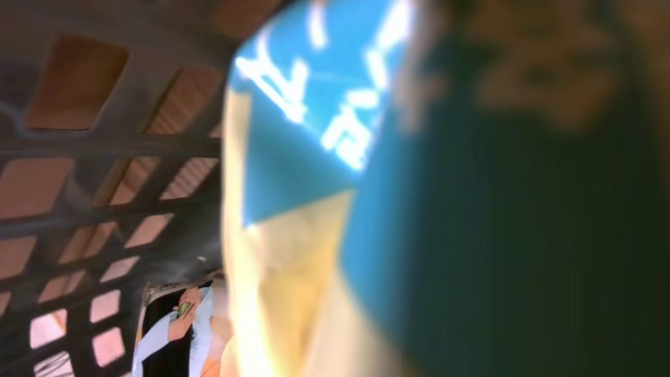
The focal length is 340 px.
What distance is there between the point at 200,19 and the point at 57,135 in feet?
0.136

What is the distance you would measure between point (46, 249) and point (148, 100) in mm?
71

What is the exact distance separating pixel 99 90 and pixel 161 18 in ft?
0.070

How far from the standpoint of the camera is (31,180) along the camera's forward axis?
81 millimetres

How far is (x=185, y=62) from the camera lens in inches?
3.04

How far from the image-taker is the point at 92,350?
0.550 ft

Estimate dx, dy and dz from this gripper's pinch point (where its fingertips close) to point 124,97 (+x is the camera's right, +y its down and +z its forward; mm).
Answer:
(-47, -54, -19)

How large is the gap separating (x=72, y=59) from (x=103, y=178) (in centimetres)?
4.4

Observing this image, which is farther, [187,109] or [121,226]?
[121,226]

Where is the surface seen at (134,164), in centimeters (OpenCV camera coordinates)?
(-5.9, -0.7, 9.9)

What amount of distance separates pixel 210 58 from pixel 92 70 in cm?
2.4

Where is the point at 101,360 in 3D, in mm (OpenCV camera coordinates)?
(-119, 87, 170)

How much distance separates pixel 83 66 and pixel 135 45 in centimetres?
1.0

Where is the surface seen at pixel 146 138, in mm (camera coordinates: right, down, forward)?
(-52, -14, 92)

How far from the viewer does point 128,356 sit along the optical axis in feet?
0.587

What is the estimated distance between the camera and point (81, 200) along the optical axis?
0.099 m

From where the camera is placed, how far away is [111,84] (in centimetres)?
7.1

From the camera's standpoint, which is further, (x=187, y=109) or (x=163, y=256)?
(x=163, y=256)

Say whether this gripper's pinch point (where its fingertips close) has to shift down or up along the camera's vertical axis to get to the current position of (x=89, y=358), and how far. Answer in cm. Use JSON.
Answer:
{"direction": "down", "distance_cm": 5.0}

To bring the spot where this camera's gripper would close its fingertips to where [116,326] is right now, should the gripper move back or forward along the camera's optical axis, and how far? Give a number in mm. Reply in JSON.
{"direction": "forward", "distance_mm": 81}

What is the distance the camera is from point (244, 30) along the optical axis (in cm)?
7.9

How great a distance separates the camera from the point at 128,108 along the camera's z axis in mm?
79

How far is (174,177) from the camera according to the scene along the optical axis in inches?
4.61

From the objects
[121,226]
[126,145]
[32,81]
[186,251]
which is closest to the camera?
[32,81]

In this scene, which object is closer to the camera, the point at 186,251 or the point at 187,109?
the point at 187,109

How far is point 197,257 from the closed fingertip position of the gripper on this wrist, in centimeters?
9.6

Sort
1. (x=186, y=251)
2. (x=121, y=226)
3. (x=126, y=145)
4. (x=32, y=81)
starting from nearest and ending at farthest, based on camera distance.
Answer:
(x=32, y=81) < (x=126, y=145) < (x=121, y=226) < (x=186, y=251)
